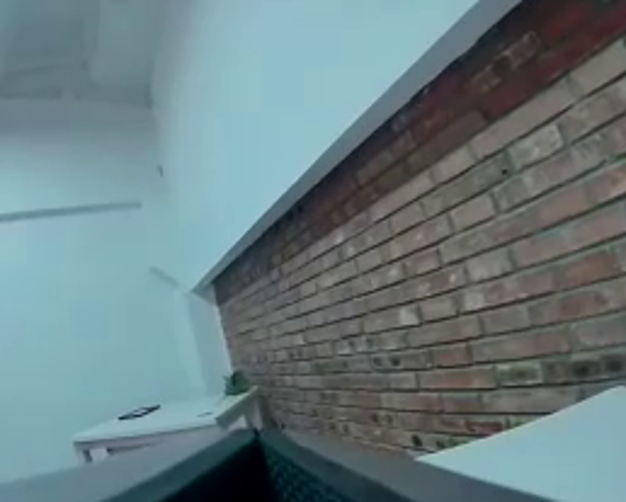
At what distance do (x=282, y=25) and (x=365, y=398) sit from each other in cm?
120.5

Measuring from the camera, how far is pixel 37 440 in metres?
1.63

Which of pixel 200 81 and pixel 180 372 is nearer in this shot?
pixel 200 81

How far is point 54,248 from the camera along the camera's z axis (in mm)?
2017

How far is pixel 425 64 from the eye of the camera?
68.5 centimetres

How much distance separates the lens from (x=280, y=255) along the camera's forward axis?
1.51m

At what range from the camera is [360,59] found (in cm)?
78.6

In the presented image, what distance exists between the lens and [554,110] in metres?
0.59

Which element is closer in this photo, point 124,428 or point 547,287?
point 547,287

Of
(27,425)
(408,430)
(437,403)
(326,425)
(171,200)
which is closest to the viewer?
(437,403)

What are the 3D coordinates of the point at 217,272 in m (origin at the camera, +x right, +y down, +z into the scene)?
(-0.533, 0.122, 1.979)

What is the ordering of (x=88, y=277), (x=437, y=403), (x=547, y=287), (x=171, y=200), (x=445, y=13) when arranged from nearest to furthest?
(x=445, y=13) → (x=547, y=287) → (x=437, y=403) → (x=88, y=277) → (x=171, y=200)

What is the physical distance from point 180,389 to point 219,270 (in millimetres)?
872

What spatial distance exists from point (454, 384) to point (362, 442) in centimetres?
49.1

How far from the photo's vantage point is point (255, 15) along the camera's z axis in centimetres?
112.9

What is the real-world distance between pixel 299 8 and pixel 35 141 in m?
2.30

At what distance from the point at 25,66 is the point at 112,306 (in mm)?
1910

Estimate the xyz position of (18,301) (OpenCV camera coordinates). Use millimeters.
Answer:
(-1801, 319, 1807)

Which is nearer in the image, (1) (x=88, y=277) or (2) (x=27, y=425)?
(2) (x=27, y=425)

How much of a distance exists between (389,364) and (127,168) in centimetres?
232.3

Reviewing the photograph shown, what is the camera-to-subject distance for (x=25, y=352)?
68.74 inches

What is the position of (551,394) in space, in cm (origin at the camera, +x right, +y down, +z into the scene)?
(47.6, 27.7, 64.2)

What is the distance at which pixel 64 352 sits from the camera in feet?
6.13
